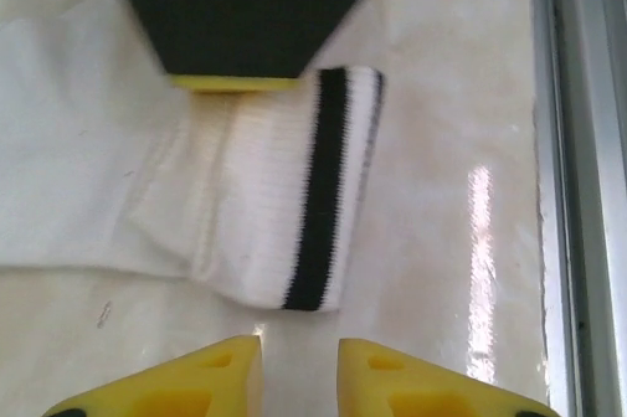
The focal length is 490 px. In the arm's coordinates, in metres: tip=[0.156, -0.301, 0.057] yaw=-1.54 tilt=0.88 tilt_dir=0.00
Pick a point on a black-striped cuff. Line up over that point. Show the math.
Black-striped cuff: at (323, 192)
Going straight down, the gripper lands at: (295, 375)
Gap right in the image ≈ 0.006 m
Gap up in the image ≈ 0.046 m
Image right, in the arm's axes = (cos(yaw), sin(yaw)) = (cos(-1.54), sin(-1.54)) = (0.031, -1.000)
Image up, in the arm's axes = (-sin(yaw), cos(yaw)) = (1.000, 0.031)
Move = gap right × image right + gap up × image up = 0.006 × (0.031, -1.000) + 0.046 × (1.000, 0.031) = (0.046, -0.005) m
New position = tip + move = (0.156, -0.301) + (0.046, -0.005) = (0.202, -0.306) m
Length of the move = √(0.046² + (-0.005)²) = 0.046 m
Lined up before the move (within 0.02 m)? 0.046 ≥ 0.02, so no
